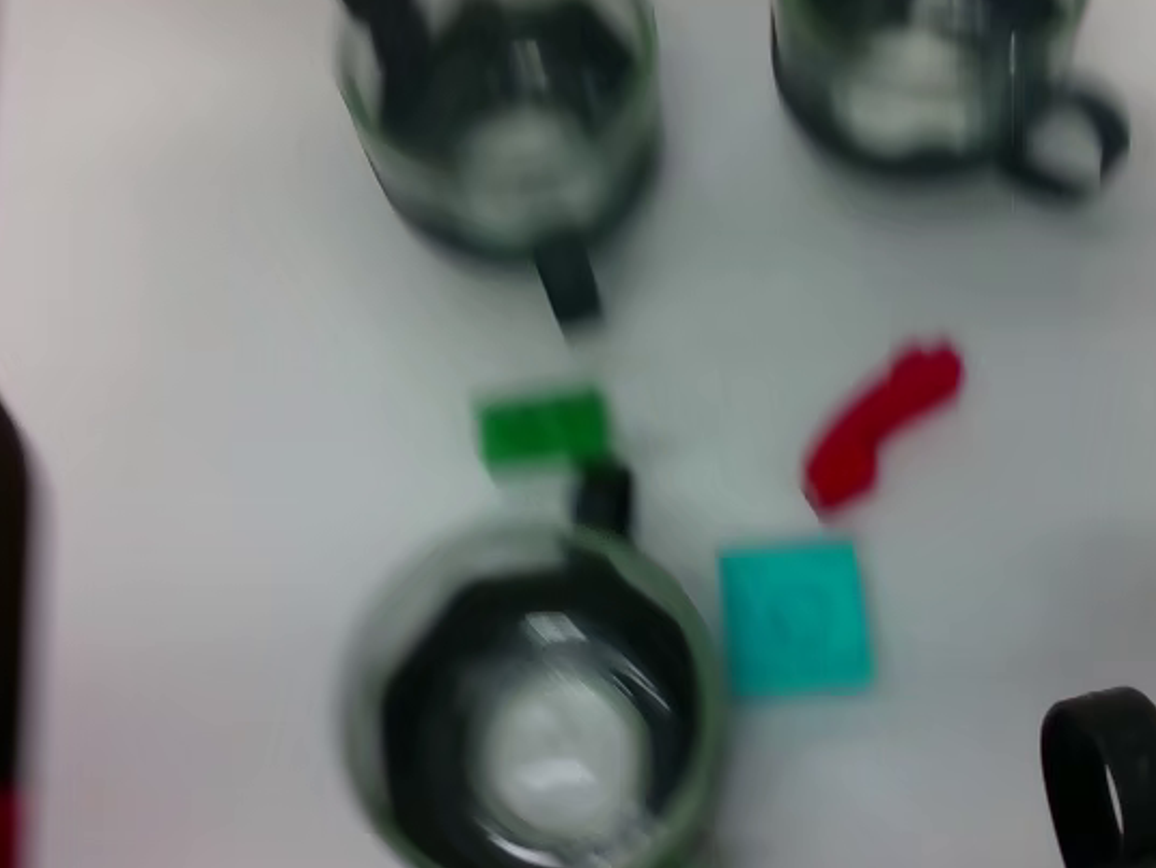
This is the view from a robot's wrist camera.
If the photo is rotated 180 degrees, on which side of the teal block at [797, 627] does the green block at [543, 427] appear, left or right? right
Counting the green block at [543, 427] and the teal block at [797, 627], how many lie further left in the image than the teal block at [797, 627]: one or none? one
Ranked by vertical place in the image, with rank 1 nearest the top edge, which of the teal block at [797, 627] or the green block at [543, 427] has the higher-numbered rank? the teal block
